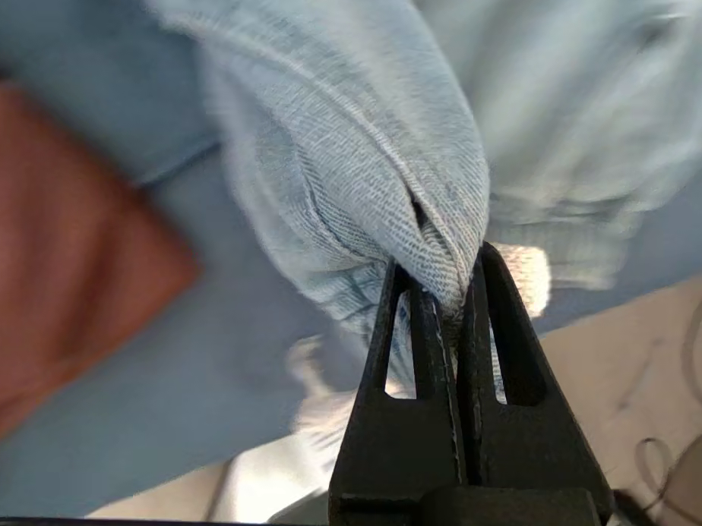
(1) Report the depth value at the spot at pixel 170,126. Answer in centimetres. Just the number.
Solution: 28.6
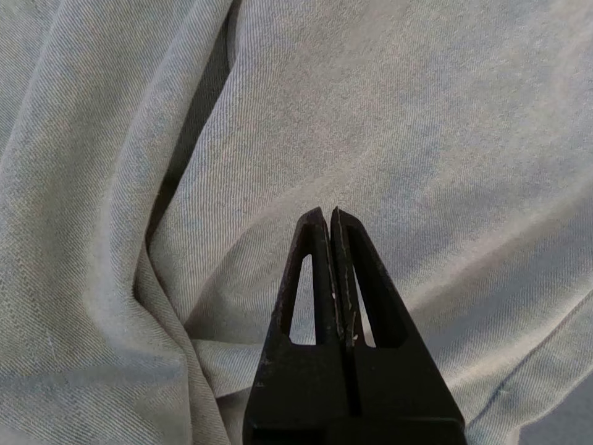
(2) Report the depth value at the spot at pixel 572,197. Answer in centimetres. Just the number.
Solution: 18.7
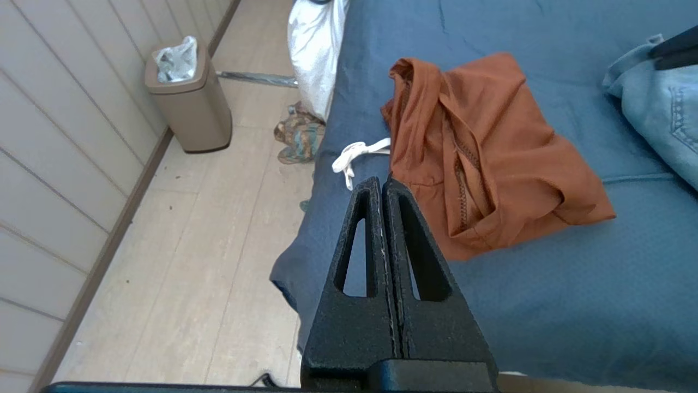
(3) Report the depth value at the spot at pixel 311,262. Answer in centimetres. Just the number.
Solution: 47.6
